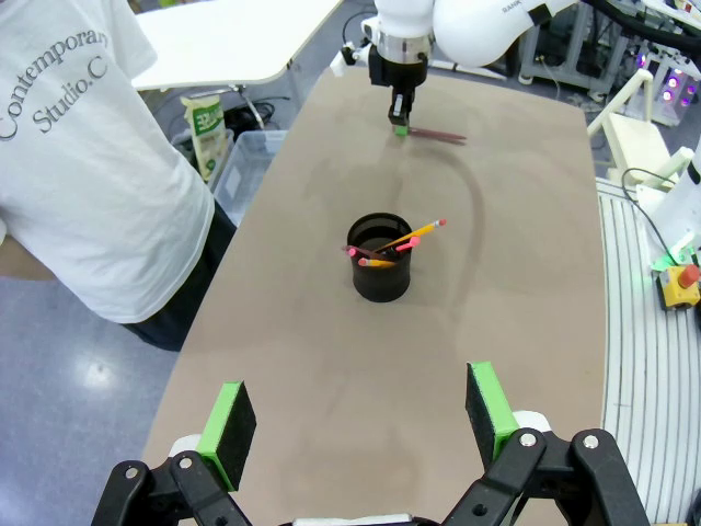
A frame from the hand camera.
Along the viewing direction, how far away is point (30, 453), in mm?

1328 millimetres or so.

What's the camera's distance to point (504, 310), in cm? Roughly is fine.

Close to 54 centimetres.

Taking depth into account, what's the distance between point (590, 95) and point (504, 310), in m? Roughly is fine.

Straight line: 2.33 metres.

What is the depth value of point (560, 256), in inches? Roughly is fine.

Roughly 22 inches.

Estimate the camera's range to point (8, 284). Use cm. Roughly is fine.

It's about 180 centimetres away.

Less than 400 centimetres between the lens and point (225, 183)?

yes

